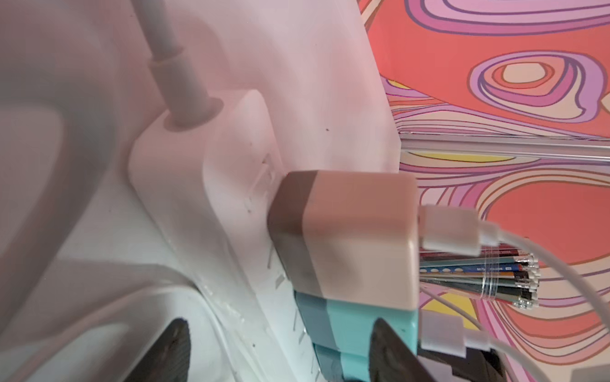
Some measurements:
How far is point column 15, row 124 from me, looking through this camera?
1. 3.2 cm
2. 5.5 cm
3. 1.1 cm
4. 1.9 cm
2
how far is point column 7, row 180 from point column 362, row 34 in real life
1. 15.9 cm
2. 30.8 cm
2
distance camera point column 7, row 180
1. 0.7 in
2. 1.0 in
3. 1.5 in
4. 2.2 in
4
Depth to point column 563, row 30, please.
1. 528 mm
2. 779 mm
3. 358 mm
3
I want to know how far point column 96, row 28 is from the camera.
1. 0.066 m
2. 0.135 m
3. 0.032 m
1
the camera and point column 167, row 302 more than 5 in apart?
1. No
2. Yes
1
